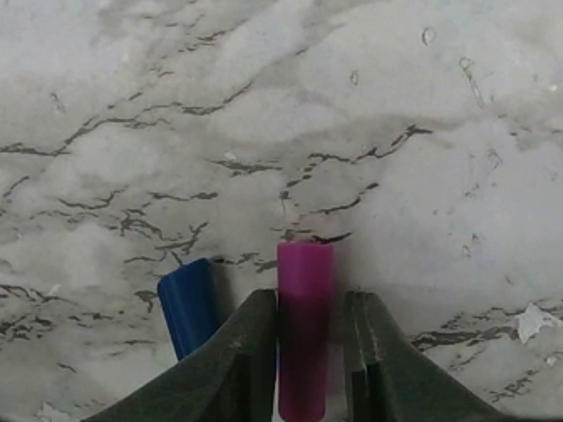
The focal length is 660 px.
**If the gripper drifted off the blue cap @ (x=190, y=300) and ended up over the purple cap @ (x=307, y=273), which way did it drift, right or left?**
right

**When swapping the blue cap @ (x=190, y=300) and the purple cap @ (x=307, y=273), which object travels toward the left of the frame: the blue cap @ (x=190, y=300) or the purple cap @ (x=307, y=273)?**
the purple cap

